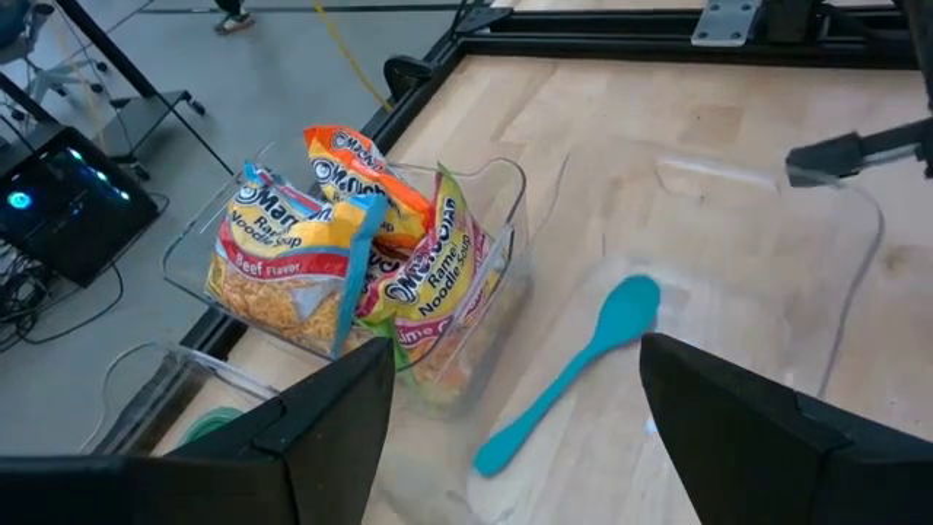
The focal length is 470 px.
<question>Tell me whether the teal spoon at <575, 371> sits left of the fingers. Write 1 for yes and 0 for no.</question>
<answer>0</answer>
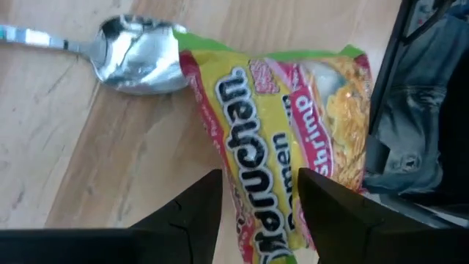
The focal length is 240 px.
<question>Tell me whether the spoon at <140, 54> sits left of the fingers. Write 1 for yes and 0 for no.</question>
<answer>1</answer>
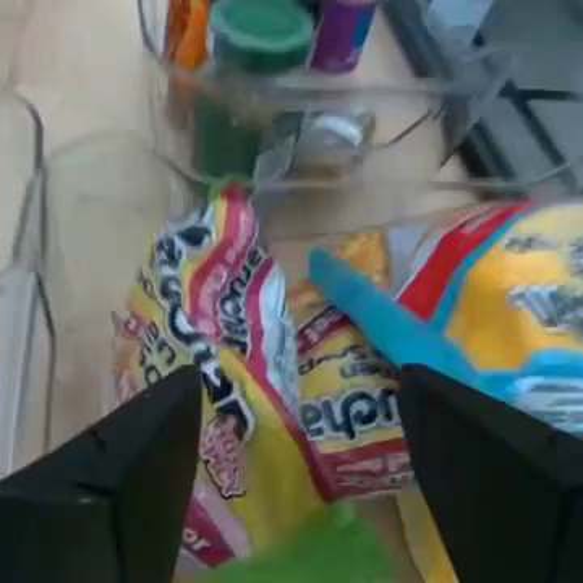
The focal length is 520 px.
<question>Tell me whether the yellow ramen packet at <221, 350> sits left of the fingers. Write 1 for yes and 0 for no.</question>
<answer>1</answer>
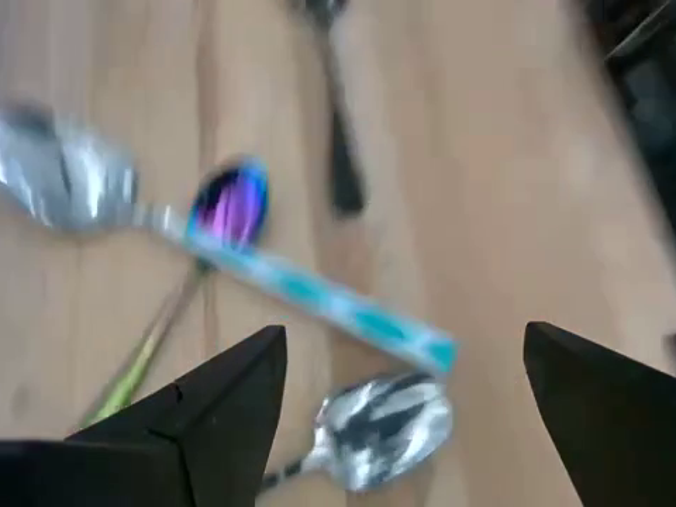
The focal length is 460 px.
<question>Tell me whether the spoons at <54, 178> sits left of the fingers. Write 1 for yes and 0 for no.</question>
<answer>1</answer>
